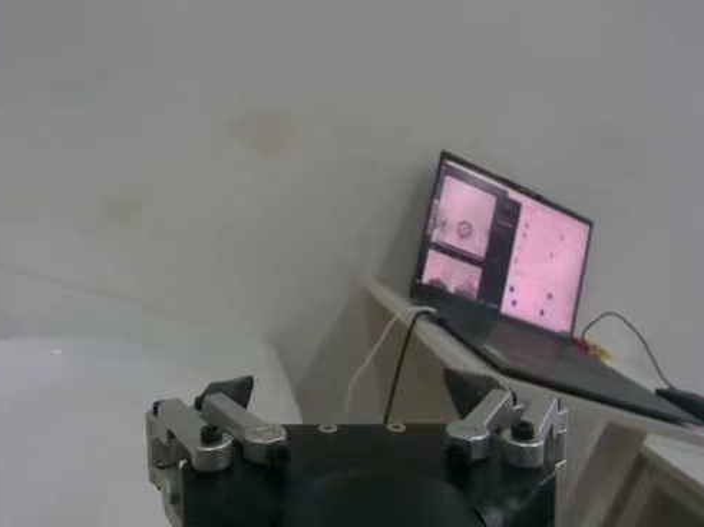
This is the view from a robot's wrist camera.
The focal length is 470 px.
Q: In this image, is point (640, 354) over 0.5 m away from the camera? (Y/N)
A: Y
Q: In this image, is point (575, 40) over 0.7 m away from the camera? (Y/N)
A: Y
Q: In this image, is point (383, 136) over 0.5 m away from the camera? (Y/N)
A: Y
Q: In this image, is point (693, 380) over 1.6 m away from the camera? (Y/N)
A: N
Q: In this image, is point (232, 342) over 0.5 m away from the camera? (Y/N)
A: Y
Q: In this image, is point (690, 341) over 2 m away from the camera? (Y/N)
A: N
